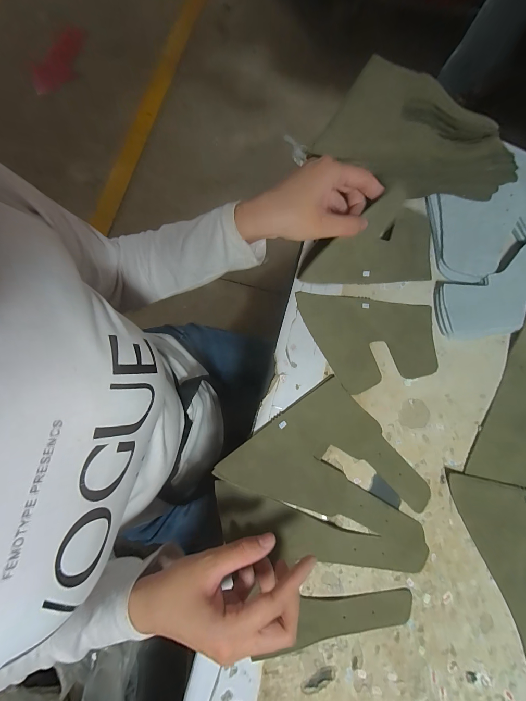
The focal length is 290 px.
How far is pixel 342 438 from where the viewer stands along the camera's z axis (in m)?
0.304

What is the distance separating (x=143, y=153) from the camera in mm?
1403

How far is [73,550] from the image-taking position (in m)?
0.182

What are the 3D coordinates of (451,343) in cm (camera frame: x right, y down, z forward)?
(20.8, -0.7, 32.2)

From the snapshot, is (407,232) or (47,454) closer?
(47,454)

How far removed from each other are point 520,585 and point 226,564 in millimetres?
285

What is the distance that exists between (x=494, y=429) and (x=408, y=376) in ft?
0.337

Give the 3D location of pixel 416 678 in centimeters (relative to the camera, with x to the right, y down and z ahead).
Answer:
(14.1, 30.1, 26.7)

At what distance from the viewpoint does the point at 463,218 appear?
1.100 ft

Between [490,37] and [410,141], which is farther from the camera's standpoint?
[490,37]

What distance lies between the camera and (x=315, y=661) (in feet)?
0.882

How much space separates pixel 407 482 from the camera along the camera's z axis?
29.7 centimetres

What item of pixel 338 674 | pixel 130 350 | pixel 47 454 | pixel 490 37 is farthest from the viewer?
pixel 490 37

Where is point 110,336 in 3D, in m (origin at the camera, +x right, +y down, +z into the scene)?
(-0.106, -0.010, 0.202)

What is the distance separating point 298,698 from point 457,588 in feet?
0.585

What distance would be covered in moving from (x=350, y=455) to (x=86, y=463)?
0.237 metres

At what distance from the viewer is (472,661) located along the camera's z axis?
269mm

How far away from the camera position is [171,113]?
55.68 inches

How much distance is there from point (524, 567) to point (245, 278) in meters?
1.202

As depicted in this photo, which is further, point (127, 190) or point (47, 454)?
point (127, 190)

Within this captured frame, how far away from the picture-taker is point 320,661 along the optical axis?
26.9cm

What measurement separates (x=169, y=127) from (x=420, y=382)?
1.682 meters

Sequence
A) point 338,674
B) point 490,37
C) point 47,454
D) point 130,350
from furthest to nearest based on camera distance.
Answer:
point 490,37
point 338,674
point 130,350
point 47,454
